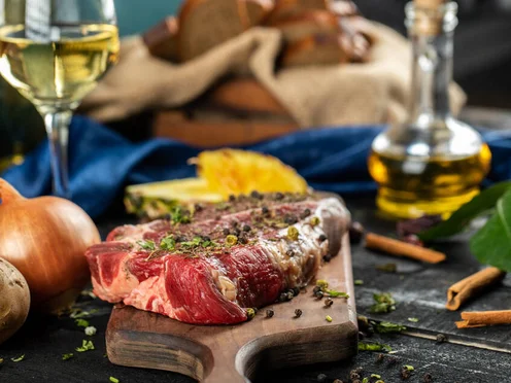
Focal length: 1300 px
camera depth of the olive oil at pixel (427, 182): 93.4 centimeters
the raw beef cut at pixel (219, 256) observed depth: 73.2 centimeters
